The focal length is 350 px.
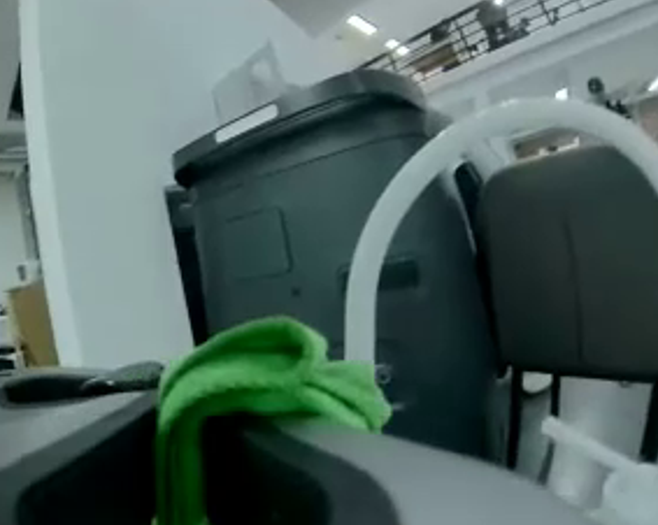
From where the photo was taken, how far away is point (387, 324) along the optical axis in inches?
23.28

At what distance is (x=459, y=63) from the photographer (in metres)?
4.779

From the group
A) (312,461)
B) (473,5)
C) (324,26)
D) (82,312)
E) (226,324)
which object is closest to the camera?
(312,461)

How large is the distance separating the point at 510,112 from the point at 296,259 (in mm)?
482

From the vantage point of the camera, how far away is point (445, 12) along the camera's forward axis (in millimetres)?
4860

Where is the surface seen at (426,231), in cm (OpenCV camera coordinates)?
(15.3, -4.7, 57.6)

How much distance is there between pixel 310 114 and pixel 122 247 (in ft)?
1.370

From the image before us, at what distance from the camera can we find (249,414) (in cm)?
9.1

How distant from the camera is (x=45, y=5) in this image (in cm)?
44.7

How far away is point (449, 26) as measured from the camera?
4.730 meters

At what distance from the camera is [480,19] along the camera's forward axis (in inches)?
176.55

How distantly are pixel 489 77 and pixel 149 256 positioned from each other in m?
5.199

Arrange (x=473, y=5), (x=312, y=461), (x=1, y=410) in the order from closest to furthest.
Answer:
(x=312, y=461), (x=1, y=410), (x=473, y=5)

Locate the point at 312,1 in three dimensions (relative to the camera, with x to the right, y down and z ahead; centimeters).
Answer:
(3.2, -426.1, 507.2)

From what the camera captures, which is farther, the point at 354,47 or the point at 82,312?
the point at 354,47

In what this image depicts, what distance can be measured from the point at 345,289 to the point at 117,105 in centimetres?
57.9

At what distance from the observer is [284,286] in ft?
2.090

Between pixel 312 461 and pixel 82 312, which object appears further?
pixel 82 312

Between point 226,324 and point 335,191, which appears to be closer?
point 335,191

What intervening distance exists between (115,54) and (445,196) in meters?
0.722

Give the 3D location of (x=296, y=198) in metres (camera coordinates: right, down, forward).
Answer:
(-0.053, -0.110, 0.610)

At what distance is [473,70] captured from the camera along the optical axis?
4.559 meters

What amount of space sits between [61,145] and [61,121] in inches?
1.94
